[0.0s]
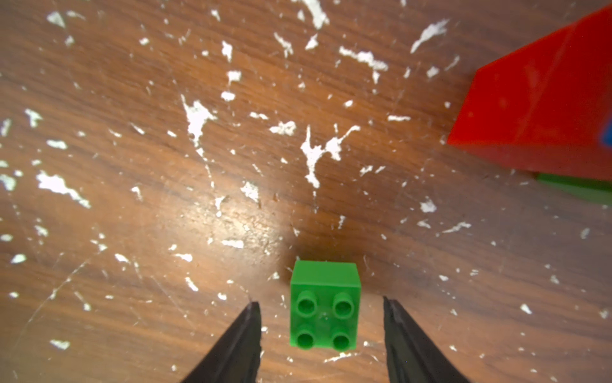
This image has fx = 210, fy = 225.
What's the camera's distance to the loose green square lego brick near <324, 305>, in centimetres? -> 9.5
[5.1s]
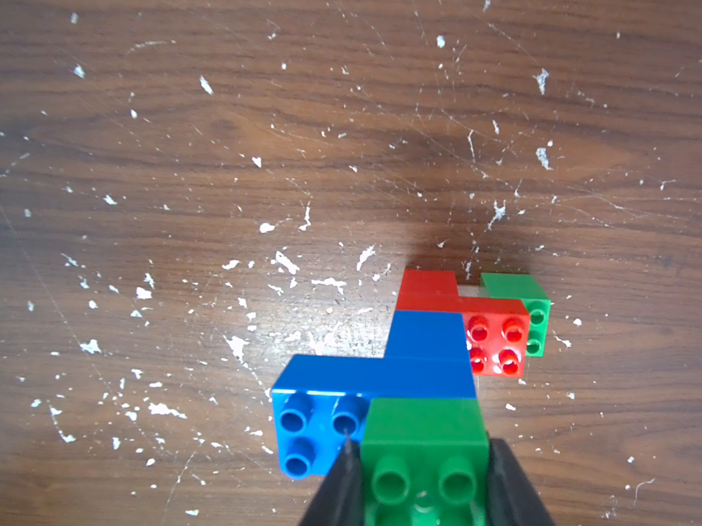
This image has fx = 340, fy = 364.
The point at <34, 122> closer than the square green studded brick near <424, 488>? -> no
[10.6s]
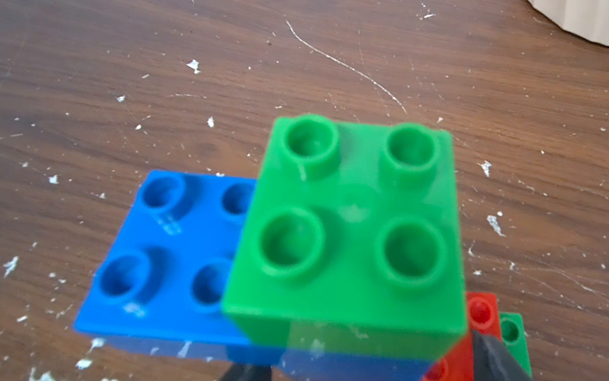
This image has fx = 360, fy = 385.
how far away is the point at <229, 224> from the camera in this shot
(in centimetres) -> 7.8
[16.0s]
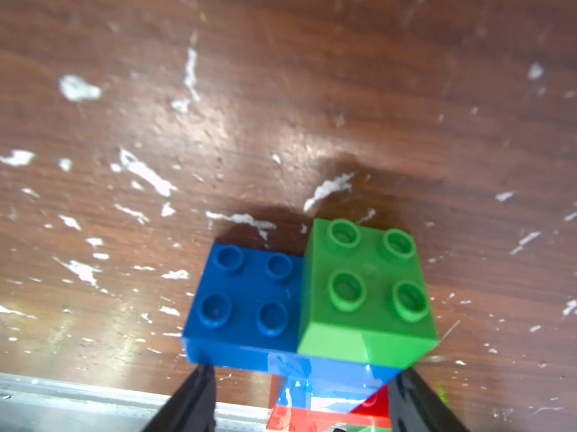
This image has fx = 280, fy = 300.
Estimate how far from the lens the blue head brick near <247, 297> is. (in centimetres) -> 8.6
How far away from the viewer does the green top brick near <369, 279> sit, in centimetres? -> 7.5
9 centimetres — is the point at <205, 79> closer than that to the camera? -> yes
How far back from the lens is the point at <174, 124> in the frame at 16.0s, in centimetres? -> 6.8
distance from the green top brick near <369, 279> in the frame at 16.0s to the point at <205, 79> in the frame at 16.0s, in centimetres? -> 6.0
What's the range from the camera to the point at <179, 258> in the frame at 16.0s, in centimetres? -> 10.5
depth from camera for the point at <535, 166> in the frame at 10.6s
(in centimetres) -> 20.5
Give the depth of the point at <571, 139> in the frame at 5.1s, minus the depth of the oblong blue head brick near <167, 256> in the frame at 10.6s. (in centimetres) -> 9.6
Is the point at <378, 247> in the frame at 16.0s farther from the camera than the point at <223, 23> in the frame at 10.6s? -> no
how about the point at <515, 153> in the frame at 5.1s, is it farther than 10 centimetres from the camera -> yes
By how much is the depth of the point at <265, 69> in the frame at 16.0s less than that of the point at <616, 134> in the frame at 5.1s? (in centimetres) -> 10.7
